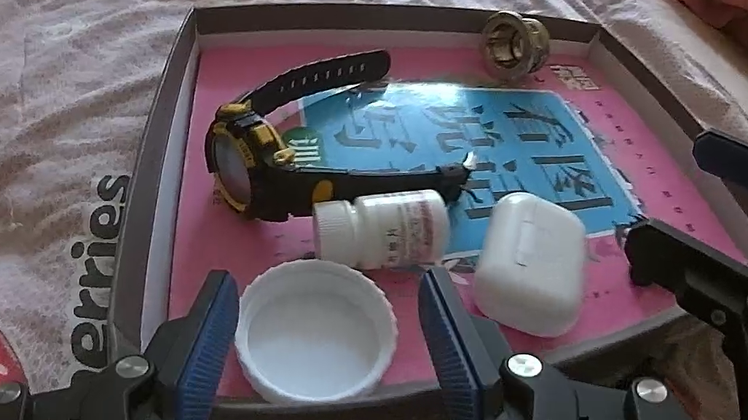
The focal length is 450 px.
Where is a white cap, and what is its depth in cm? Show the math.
Pixel: (333, 219)
Endpoints: (336, 201), (338, 262)
Apparent size = sqrt((338 - 336)^2 + (262 - 201)^2) = 61 px
Actual size ≈ 2.1 cm
Depth = focal length * actual size / apparent size = 450 * 2.1 / 61 = 15.5 cm
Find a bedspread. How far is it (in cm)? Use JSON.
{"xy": [22, 143], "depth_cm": 19.0}
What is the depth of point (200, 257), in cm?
16.4
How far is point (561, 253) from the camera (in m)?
0.151
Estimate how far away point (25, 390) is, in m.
0.065
